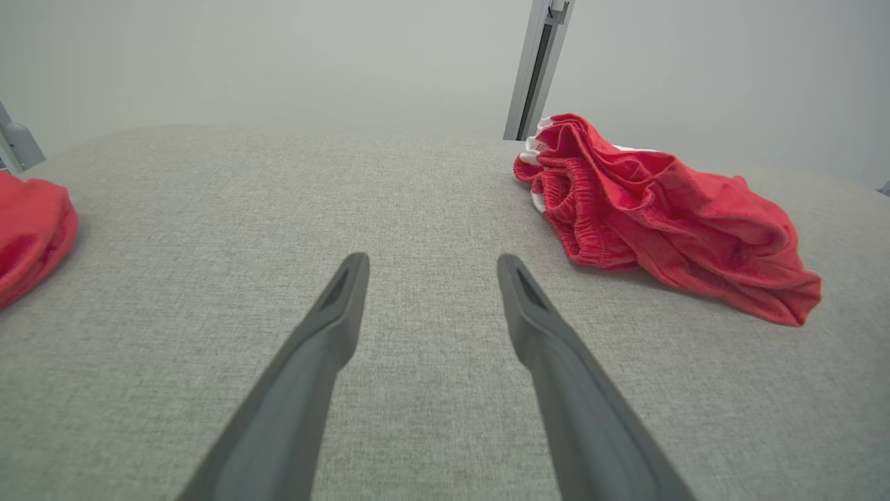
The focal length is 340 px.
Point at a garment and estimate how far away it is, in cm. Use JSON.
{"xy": [661, 215], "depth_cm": 18.4}
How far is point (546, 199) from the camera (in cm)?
23.7
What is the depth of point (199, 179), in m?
0.268
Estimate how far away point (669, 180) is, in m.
0.175
